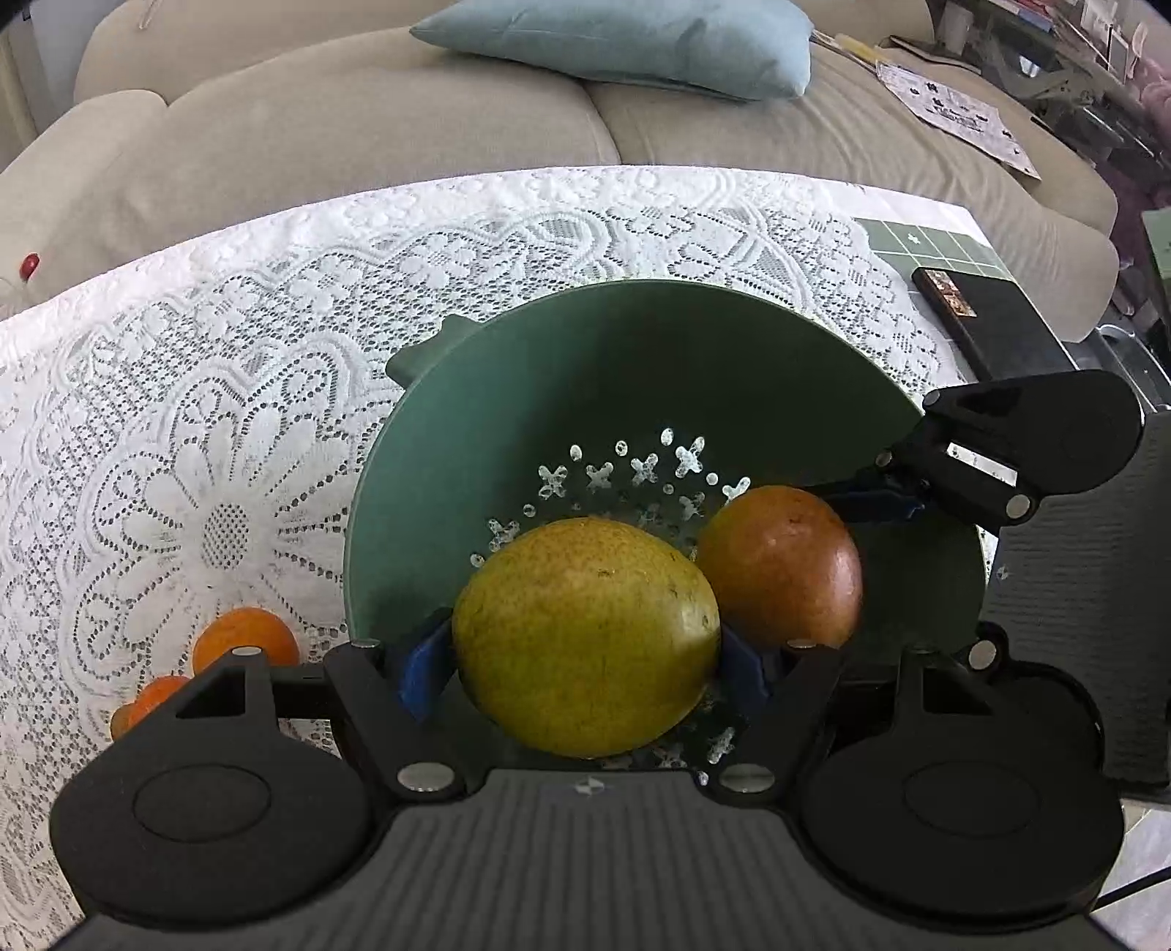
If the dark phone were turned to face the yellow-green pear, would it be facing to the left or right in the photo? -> Left
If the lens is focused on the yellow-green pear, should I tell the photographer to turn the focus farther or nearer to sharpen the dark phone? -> Farther
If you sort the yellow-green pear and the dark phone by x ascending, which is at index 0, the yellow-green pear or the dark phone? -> The yellow-green pear
